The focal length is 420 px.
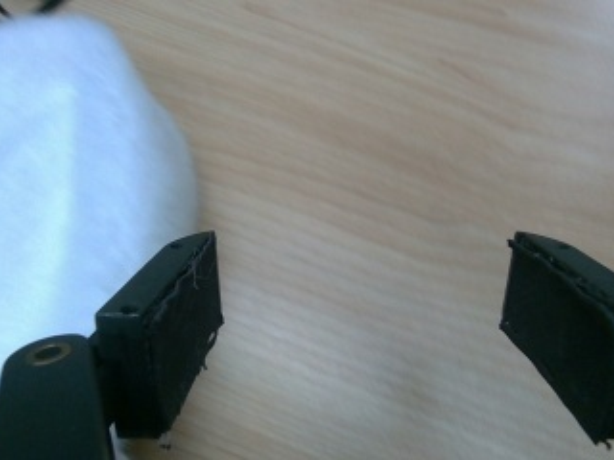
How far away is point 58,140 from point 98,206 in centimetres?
3.5

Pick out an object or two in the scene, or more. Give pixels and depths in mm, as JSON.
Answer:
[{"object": "beanie", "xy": [27, 192], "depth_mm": 164}]

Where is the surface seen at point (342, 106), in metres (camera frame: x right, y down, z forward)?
(0.018, -0.061, 0.206)

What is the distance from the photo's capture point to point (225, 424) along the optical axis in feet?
0.458

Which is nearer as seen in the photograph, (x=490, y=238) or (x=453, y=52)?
(x=490, y=238)

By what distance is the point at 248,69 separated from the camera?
21.8cm

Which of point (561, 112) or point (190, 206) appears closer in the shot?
point (190, 206)

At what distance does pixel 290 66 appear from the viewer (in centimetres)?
21.9

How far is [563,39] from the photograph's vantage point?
0.751ft

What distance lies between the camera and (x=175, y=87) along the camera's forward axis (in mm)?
212

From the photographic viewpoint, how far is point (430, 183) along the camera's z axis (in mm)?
184

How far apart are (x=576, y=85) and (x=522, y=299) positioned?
18.4cm

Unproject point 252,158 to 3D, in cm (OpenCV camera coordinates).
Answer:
(-2.4, -3.3, 19.1)

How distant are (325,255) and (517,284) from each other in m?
0.089

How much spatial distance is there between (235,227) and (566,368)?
0.426 ft

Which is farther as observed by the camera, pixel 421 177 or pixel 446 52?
pixel 446 52

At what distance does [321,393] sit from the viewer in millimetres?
145

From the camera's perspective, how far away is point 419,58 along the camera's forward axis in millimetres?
222
